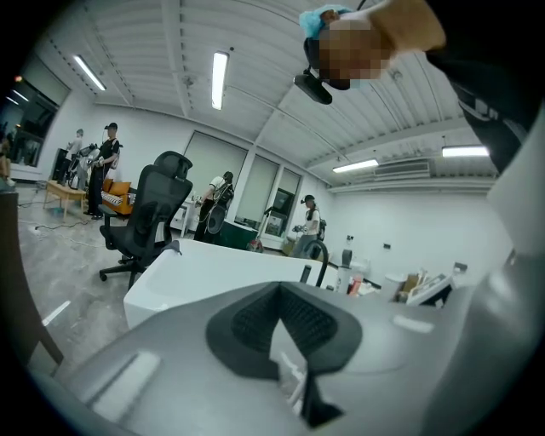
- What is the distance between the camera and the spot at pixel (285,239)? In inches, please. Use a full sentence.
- The spot at pixel (285,239) appears at a camera distance of 143.8 in.
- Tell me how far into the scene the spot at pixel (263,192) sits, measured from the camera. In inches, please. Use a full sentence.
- Seen from the camera, the spot at pixel (263,192) lies at a depth of 137.4 in.
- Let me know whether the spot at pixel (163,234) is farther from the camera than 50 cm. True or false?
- True.
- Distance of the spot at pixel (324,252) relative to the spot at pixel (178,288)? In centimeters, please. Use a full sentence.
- The real-world distance between the spot at pixel (178,288) and the spot at pixel (324,252) is approximately 60.7 cm.
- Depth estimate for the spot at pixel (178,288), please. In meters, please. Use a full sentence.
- The camera is separated from the spot at pixel (178,288) by 0.369 m.
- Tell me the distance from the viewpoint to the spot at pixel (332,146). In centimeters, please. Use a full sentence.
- Along the camera's viewing axis, the spot at pixel (332,146) is 221.5 cm out.
